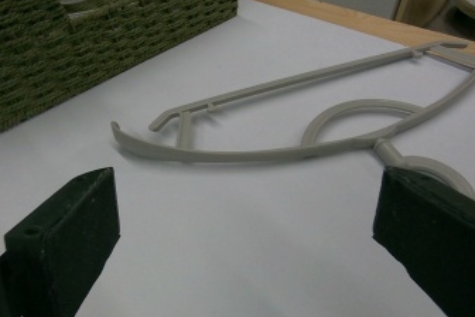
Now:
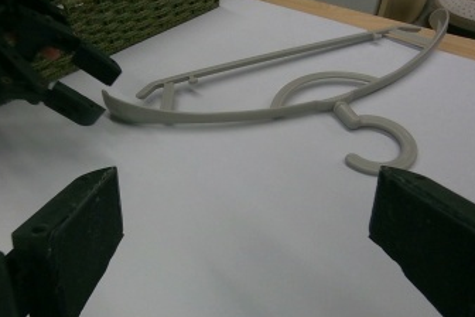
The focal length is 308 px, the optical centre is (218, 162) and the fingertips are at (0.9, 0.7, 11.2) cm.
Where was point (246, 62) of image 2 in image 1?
[271, 87]
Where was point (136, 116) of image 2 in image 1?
[149, 153]
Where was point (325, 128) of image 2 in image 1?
[365, 169]
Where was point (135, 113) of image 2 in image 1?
[148, 150]
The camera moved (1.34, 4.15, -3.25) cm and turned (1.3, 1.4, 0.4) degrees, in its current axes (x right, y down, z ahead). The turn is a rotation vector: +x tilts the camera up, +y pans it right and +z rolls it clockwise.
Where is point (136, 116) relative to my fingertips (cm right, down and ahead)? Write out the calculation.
In image 1: (149, 153)
Lens distortion: small
With the camera's turn undone = (149, 153) rotated by (-1.3, -1.4, -0.4) degrees = (141, 160)
Shift in y = 160 - 116 = 44 px
Pixels from centre = 160 - 162 = -2 px
Depth = (focal length · move down - pixels from centre · move ahead) / shift = (308 · 4.15 - (-2) · (-3.25)) / 44 = (1278.2 - 6.5) / 44 = 1271.7 / 44 = 28.9 cm
Right of the camera = (x - centre x) · depth / focal length = (136 - 218) · 28.9 / 308 = -7.7 cm
Down from the camera = (y - centre y) · depth / focal length = (116 - 162) · 28.9 / 308 = -4.3 cm
From the fingertips = (right, down, depth) - fingertips = (-7.7, -4.3, 28.9) - (0.9, 0.7, 11.2) = (-8.6, -5.0, 17.7) cm
Would closing now pinch that exact spot? no
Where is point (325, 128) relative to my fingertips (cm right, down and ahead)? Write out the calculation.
In image 1: (365, 169)
Lens distortion: small
With the camera's turn undone = (365, 169) rotated by (-1.3, -1.4, -0.4) degrees = (356, 175)
Shift in y = 175 - 128 = 47 px
Pixels from centre = 175 - 162 = 13 px
Depth = (focal length · move down - pixels from centre · move ahead) / shift = (308 · 4.15 - 13 · (-3.25)) / 47 = (1278.2 - (-42.25)) / 47 = 1320.45 / 47 = 28.1 cm
Right of the camera = (x - centre x) · depth / focal length = (325 - 218) · 28.1 / 308 = 9.8 cm
Down from the camera = (y - centre y) · depth / focal length = (128 - 162) · 28.1 / 308 = -3.1 cm
From the fingertips = (right, down, depth) - fingertips = (9.8, -3.1, 28.1) - (0.9, 0.7, 11.2) = (8.9, -3.8, 16.9) cm
Would closing now pinch that exact spot? no
